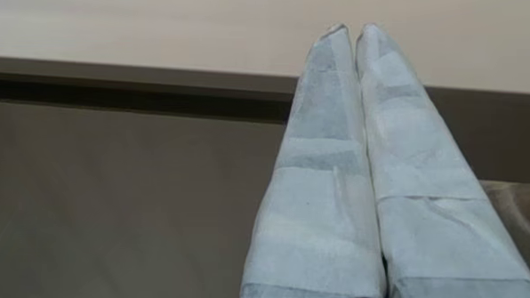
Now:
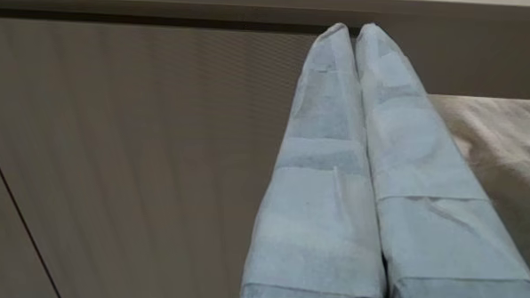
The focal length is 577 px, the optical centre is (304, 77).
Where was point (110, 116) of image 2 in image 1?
[34, 194]
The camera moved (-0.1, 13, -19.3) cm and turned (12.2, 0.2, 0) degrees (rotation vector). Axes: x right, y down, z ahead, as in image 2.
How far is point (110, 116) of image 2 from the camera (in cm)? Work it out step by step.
Same point in image 1: (34, 194)
Lens distortion: small
Corrected for the turn = (34, 194) rotated by (-12.2, -0.2, 0) degrees = (12, 330)
Disparity in y = 330 - 116 = 214 px
Pixels from centre = 330 - 77 = 253 px
Depth = (focal length * move down - pixels from centre * move ahead) / disparity = (577 * 13 - 253 * (-19.3)) / 214 = (7501 - (-4882.9)) / 214 = 12383.9 / 214 = 57.9 cm
